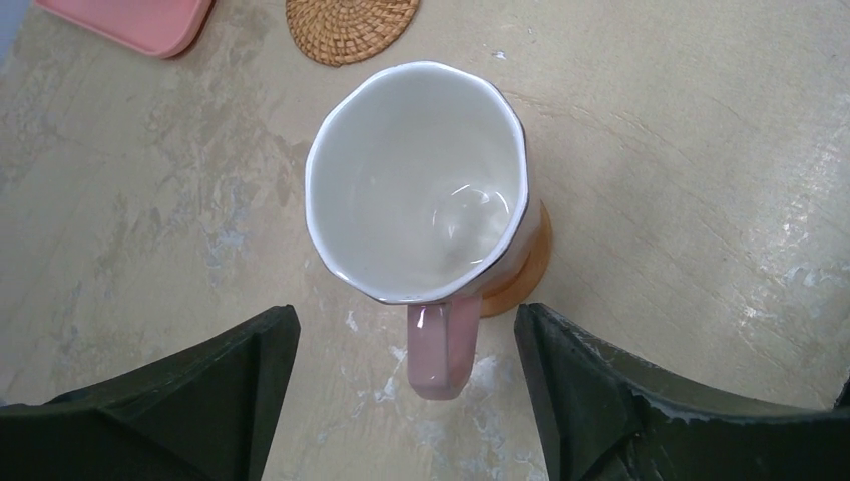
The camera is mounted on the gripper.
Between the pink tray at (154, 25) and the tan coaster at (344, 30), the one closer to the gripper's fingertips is the tan coaster.
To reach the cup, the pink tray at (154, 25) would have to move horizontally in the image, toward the right.
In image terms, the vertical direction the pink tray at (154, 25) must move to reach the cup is down.
